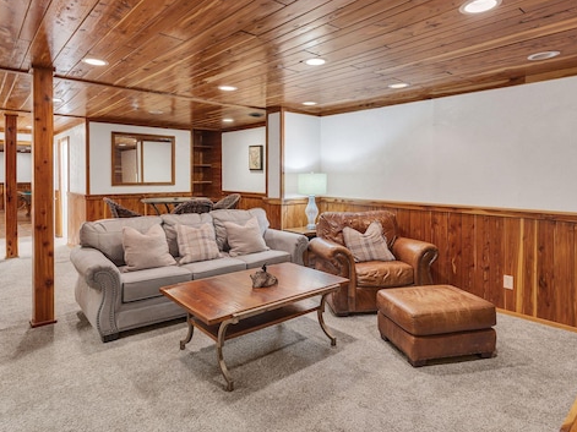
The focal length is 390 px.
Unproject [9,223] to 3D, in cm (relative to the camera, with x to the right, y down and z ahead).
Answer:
(-433, 11, 608)

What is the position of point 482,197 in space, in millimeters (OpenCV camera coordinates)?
(1934, -185, 3949)

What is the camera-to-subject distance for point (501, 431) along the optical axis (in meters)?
2.02

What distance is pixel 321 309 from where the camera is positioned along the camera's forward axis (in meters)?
3.05

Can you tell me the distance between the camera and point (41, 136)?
331 cm

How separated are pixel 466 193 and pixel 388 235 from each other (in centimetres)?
89

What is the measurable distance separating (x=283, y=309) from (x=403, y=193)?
2354 mm

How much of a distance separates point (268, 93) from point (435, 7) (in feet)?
8.11

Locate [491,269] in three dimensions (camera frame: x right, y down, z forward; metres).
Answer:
(2.00, 0.53, 3.89)

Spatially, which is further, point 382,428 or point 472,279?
point 472,279

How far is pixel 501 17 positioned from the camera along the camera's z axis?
90.7 inches

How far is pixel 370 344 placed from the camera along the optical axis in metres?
3.03

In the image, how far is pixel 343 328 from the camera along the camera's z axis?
132 inches

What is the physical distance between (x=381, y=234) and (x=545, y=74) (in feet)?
6.71

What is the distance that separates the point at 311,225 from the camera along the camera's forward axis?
504 centimetres

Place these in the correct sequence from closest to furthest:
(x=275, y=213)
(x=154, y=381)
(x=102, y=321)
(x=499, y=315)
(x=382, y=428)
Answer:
(x=382, y=428) < (x=154, y=381) < (x=102, y=321) < (x=499, y=315) < (x=275, y=213)

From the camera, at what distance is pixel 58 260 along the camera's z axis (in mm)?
5815

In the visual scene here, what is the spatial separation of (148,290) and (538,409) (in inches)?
108

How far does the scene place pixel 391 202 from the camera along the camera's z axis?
4.71 meters

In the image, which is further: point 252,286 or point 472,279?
point 472,279

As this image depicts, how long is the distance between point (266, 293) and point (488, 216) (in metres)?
2.47

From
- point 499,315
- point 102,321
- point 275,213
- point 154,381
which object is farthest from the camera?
point 275,213

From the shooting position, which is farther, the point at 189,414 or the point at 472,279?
the point at 472,279
